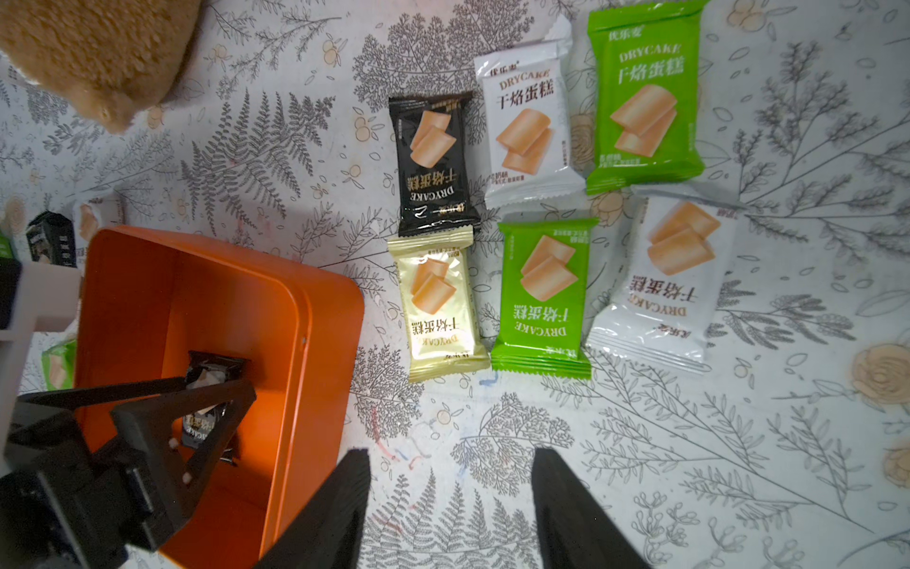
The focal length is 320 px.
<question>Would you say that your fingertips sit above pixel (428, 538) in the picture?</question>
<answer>yes</answer>
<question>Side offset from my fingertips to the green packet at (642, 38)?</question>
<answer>9.3 cm right</answer>
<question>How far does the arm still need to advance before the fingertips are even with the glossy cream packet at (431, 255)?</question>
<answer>11.1 cm</answer>
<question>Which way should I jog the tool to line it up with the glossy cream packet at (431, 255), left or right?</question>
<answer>left</answer>
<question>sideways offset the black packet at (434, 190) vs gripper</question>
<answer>1.1 cm left</answer>
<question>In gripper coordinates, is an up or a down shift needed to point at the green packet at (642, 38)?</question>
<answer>up</answer>
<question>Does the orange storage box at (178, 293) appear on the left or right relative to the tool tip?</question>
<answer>left</answer>
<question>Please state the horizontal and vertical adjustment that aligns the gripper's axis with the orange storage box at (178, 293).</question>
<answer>23.3 cm left and 3.9 cm down</answer>
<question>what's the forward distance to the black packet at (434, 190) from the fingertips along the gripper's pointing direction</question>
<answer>12.9 cm</answer>
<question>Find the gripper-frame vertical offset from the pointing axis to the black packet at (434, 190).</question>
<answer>5.0 cm up</answer>
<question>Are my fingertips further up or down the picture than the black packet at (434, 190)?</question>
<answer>down</answer>
